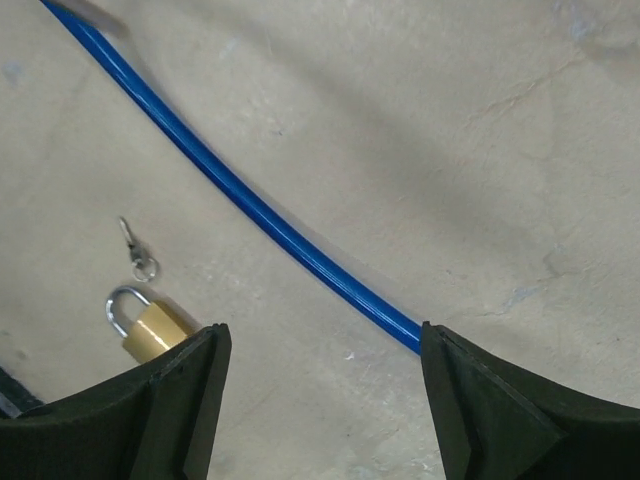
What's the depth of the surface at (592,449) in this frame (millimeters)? Roughly 51 millimeters
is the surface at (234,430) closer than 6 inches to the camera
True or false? False
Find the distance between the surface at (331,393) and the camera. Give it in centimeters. Roughly 24.1 centimeters
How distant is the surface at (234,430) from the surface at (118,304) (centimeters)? Roughly 10.6 centimeters
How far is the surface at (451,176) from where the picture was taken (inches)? Roughly 8.6 inches
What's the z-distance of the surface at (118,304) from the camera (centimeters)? Roughly 27.3 centimeters
